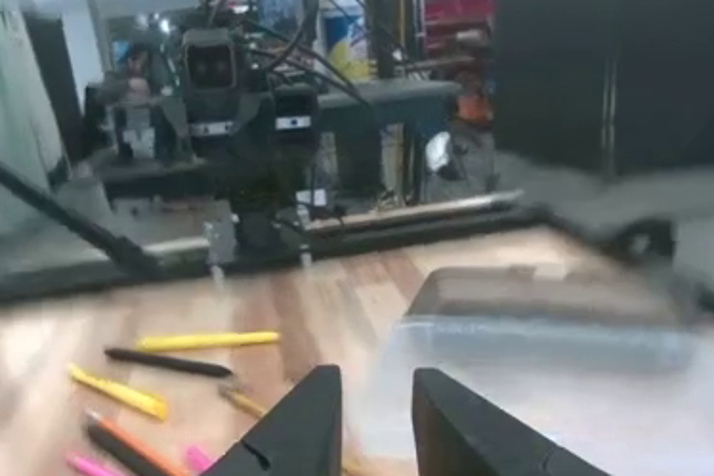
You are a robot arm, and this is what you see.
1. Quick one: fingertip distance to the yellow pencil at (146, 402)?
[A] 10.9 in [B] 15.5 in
B
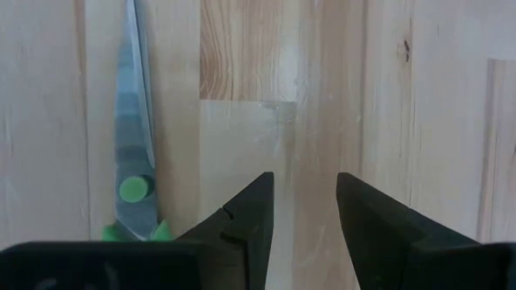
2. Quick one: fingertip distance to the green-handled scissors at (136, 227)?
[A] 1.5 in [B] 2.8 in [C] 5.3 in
B
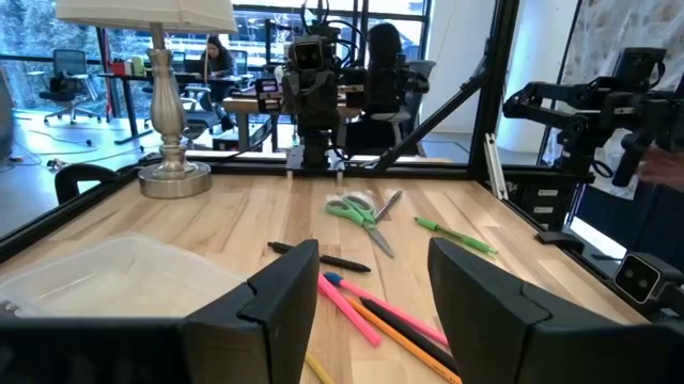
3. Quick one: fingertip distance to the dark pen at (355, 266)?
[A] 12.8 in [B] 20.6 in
A
